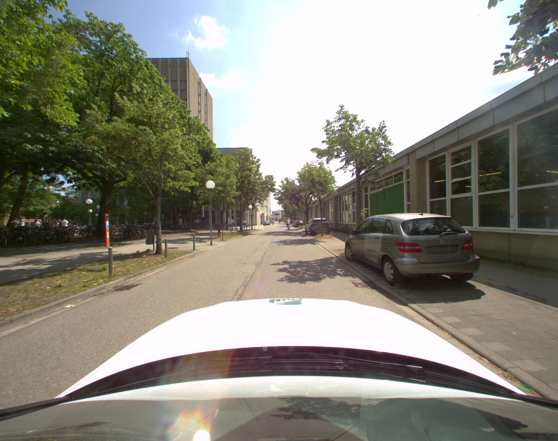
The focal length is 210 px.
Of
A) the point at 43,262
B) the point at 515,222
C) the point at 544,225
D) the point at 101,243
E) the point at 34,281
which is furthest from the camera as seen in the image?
the point at 101,243

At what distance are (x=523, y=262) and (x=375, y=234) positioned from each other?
4343 mm

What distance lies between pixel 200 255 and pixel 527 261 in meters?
11.2

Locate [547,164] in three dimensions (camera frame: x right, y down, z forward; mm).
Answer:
(22267, -4559, 17592)

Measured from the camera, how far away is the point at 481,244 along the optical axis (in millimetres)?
6967

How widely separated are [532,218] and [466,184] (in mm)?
23833

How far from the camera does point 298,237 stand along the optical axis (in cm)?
1790

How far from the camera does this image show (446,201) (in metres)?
8.47

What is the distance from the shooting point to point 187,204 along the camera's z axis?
2704cm

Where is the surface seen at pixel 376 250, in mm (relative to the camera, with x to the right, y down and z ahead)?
(2406, 802, 5372)

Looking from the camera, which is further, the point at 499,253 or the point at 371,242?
the point at 499,253

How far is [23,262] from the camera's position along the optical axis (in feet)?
24.4

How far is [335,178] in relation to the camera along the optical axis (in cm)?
1754

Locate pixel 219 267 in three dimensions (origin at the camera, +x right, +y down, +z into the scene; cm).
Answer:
(-214, 159, 703)

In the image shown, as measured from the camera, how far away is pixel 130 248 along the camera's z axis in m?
11.2

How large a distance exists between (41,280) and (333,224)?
83.8ft

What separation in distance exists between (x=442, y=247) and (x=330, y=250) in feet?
18.6

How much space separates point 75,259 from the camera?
8.05 metres

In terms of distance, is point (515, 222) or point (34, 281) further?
point (515, 222)

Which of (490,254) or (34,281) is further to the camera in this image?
(490,254)

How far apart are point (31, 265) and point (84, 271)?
2.70 metres

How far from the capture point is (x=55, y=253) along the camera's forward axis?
941 centimetres

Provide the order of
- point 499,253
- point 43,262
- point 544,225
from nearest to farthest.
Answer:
point 544,225 → point 499,253 → point 43,262
